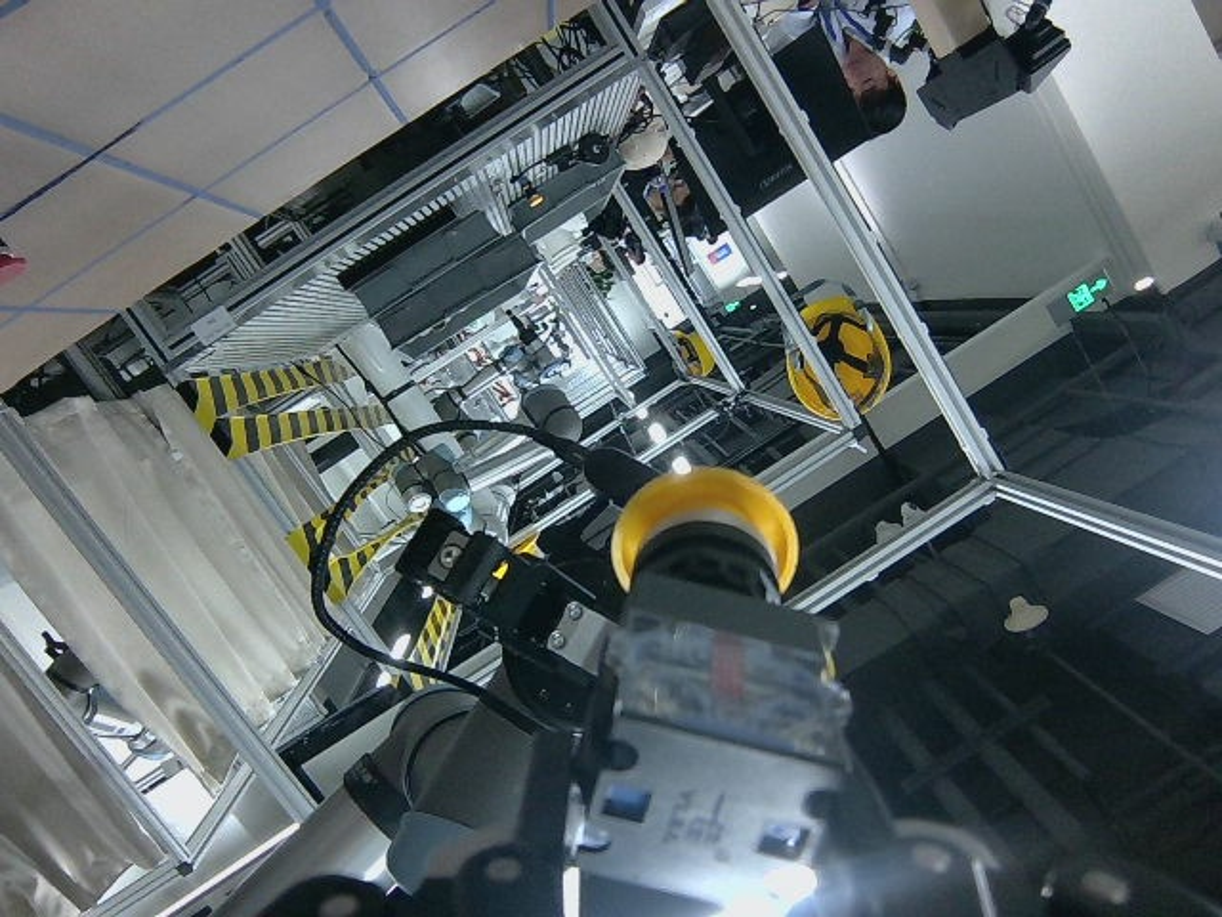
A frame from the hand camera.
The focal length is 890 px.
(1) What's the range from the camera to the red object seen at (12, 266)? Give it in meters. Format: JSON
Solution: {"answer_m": 0.700}
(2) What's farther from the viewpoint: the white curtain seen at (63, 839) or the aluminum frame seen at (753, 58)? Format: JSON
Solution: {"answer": "white curtain"}
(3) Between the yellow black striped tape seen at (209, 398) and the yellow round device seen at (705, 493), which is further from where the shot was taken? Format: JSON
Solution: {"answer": "yellow black striped tape"}
